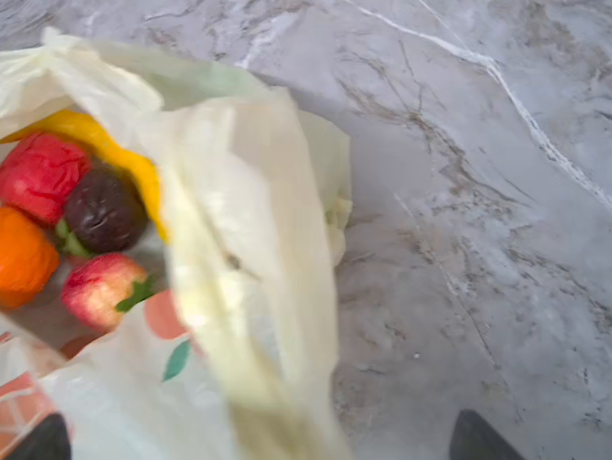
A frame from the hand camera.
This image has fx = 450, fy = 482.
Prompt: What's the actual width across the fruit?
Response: 2.1 inches

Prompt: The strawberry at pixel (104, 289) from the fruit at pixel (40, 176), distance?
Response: 3.9 inches

